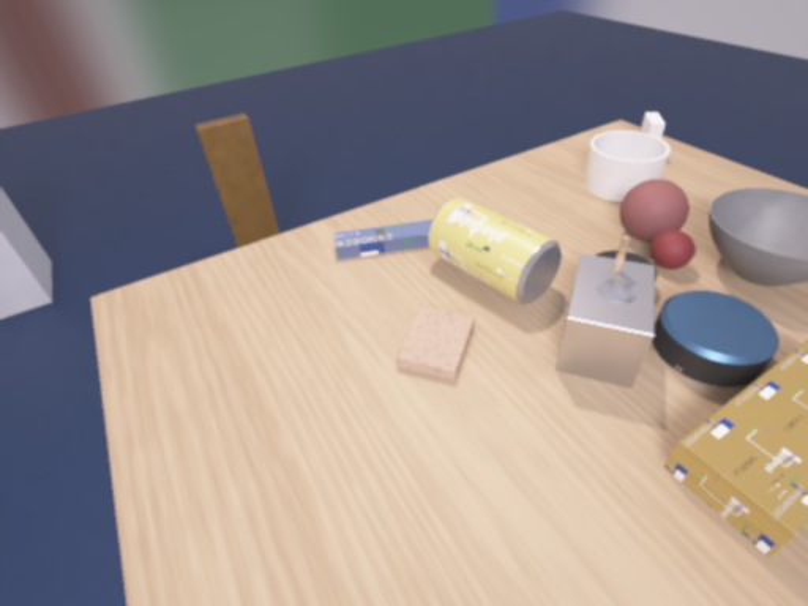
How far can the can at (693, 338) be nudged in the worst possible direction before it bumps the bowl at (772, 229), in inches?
2 in
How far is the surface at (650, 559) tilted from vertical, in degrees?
90°
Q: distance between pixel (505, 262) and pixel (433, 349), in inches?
4 in
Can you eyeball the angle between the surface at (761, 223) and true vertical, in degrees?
35°
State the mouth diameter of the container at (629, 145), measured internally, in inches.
3 in
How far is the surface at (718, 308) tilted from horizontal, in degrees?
0°
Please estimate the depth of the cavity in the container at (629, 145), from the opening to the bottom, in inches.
2 in
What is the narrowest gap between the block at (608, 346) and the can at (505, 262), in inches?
1 in
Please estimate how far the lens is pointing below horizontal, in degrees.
42°
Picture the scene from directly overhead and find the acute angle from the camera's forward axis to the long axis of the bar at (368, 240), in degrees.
83°
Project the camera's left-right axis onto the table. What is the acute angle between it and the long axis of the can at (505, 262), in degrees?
48°
